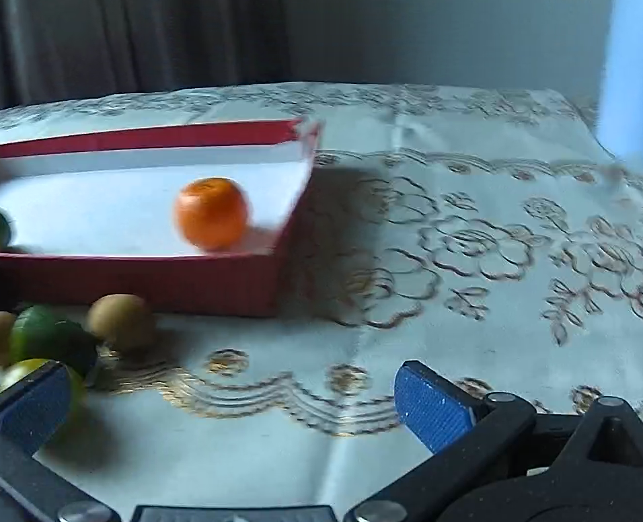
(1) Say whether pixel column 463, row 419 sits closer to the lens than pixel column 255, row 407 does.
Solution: Yes.
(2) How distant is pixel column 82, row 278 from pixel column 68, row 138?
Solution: 22.6cm.
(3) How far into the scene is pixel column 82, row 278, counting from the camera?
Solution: 22.5cm.
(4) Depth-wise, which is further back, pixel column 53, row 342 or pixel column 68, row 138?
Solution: Pixel column 68, row 138.
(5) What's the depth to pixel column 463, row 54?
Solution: 103.6cm.
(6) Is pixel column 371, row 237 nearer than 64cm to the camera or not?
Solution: Yes.
